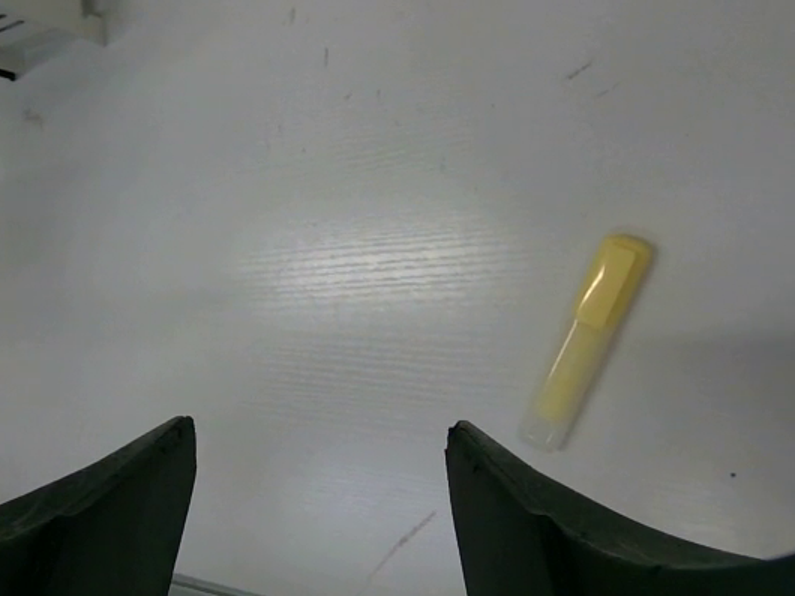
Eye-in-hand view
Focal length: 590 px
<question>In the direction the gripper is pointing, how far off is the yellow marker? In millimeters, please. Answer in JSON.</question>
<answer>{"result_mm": 118}</answer>
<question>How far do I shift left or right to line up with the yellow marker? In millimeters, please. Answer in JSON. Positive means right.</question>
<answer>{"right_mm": 130}</answer>
